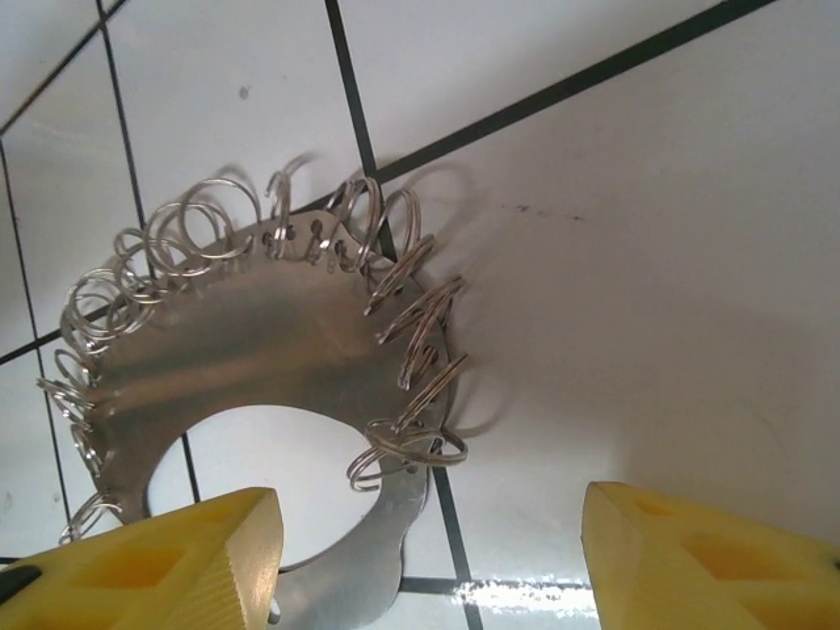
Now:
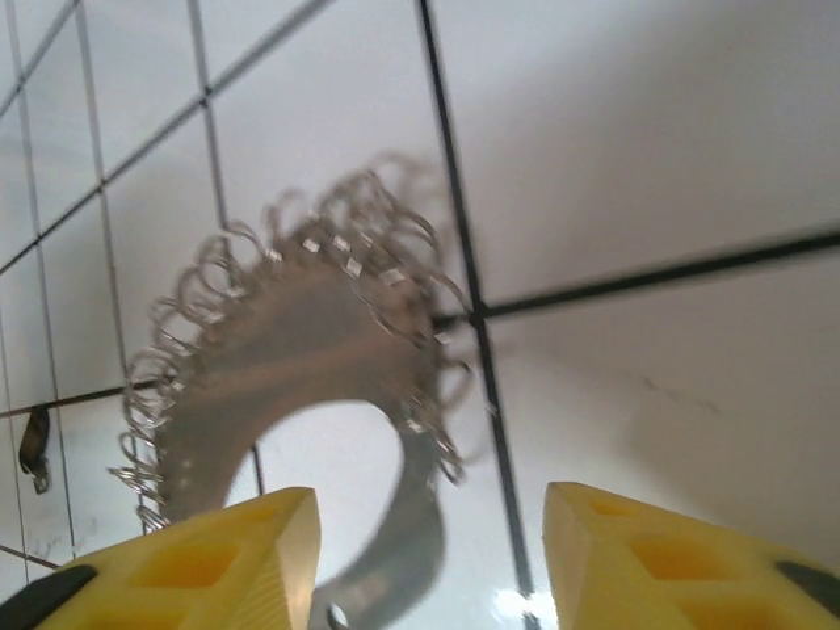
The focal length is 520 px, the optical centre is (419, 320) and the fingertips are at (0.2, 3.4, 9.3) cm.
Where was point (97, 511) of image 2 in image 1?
[12, 484]
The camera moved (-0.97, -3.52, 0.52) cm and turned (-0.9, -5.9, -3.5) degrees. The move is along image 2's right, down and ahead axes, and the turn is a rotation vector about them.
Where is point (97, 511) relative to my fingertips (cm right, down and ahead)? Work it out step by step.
In image 1: (12, 484)
Lens distortion: small
Without the rotation = (12, 484) rotated by (0.9, 5.9, 3.5) degrees = (86, 442)
Parallax in y = 442 - 511 = -69 px
Pixels from centre = 442 - 320 = 122 px
Depth = (focal length * move down - pixels from centre * move ahead) / parallax = (520 * (-3.52) - 122 * 0.52) / (-69) = (-1830.4 - 63.44) / (-69) = -1893.84 / (-69) = 27.4 cm
Right of the camera ~ -17.2 cm
Down from the camera ~ 10.2 cm
Offset = (right, down, depth) - fingertips = (-17.2, 10.2, 27.4) - (0.2, 3.4, 9.3) = (-17.4, 6.8, 18.1) cm
Between the fingers? no
